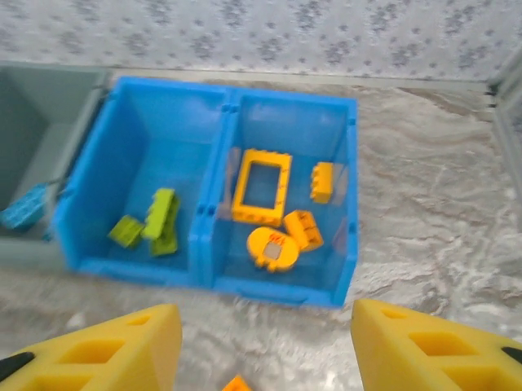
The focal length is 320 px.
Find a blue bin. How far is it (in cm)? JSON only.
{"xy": [155, 138], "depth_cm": 48.9}
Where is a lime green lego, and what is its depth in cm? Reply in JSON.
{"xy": [126, 232], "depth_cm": 40.3}
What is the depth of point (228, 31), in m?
0.519
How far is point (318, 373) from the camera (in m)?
0.353
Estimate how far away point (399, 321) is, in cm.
7.5
